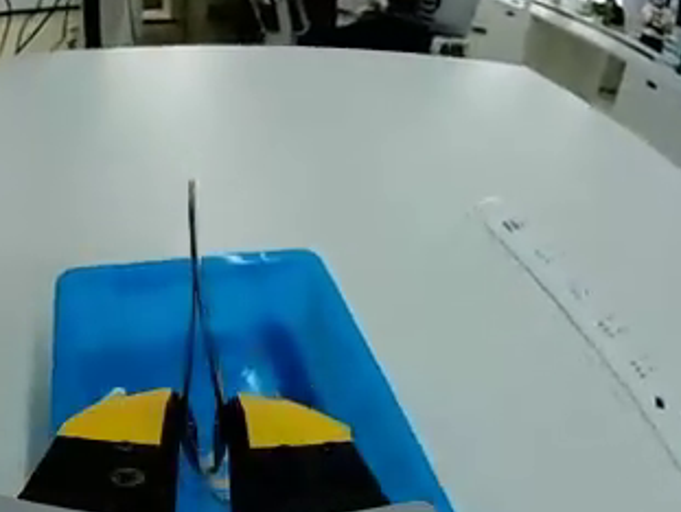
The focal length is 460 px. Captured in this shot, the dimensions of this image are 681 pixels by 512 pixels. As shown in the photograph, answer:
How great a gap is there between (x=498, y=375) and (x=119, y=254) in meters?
0.240

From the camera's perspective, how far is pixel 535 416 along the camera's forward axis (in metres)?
0.238

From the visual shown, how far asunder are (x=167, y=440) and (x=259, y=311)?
0.485ft

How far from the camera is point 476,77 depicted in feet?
2.502

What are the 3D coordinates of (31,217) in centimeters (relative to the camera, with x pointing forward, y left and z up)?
(26.2, 20.7, 2.1)

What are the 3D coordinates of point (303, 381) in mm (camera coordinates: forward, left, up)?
(221, 16, -61)

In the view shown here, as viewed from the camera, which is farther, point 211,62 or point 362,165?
point 211,62

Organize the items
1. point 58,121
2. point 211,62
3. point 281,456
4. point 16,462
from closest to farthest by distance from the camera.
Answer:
point 281,456, point 16,462, point 58,121, point 211,62

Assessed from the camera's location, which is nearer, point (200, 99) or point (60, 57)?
point (200, 99)

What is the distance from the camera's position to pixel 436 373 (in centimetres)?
25.1

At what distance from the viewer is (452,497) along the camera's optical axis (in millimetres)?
193

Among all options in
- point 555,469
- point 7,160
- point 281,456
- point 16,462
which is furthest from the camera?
point 7,160

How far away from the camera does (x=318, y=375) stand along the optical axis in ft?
0.706

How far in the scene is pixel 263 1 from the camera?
6.596 ft

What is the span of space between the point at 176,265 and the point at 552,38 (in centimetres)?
312.2

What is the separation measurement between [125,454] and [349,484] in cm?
4.1

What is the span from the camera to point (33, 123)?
35.4cm

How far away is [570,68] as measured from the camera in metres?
2.752

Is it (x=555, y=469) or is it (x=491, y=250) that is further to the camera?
(x=491, y=250)

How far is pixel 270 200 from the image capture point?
34.2cm

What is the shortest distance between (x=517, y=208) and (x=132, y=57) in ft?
1.679

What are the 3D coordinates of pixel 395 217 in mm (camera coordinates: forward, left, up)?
(360, -43, 29)

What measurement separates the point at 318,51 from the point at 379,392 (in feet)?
2.117
